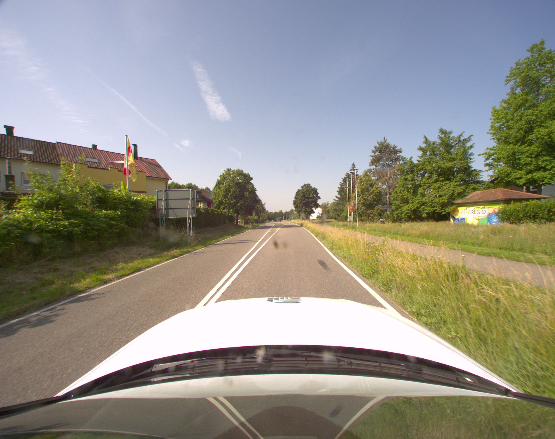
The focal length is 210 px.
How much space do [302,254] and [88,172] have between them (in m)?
22.0

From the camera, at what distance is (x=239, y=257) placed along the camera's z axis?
8370 mm

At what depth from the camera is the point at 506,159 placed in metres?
22.4

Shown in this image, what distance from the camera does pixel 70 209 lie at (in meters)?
8.35

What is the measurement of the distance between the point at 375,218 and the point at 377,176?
8.35 metres

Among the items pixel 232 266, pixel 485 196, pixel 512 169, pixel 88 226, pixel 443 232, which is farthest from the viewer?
pixel 512 169

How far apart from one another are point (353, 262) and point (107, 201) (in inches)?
481

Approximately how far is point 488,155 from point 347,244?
29.1 meters

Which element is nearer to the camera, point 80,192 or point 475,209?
point 80,192

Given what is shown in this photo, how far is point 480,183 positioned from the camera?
926 inches

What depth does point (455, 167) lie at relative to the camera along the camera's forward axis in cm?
2335

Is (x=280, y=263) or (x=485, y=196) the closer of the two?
(x=280, y=263)

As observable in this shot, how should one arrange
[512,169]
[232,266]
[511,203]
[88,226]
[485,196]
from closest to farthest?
[232,266], [88,226], [511,203], [485,196], [512,169]

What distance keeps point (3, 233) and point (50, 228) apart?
1146 mm

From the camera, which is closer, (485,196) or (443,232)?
(443,232)

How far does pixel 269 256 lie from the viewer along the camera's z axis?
27.4ft

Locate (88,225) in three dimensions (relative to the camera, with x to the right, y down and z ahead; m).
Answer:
(-8.05, 0.31, 8.66)

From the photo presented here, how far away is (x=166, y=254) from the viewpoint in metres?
9.82

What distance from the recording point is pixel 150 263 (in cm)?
779

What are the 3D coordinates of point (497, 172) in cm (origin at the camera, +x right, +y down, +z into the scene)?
(2410, -506, 2311)

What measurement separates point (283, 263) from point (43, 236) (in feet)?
26.1

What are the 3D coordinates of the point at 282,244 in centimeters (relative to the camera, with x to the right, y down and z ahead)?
(4, 155, 1261)

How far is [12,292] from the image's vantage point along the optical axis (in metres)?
4.78
